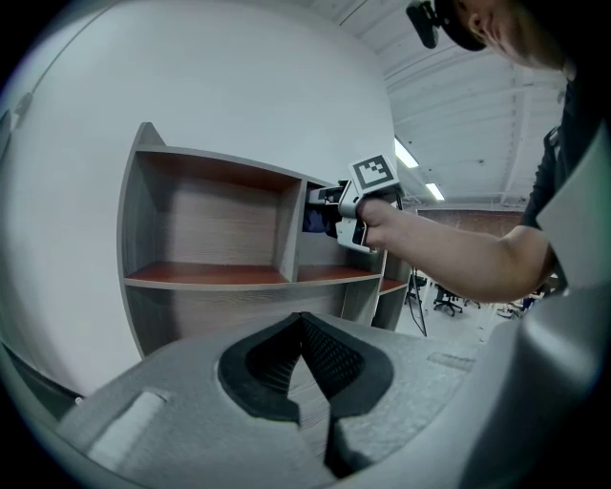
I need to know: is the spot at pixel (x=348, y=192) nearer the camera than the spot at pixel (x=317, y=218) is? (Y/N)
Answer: Y.
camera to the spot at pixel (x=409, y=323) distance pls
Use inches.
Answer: 69.1
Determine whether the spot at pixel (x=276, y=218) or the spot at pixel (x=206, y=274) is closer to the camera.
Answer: spot at pixel (x=206, y=274)
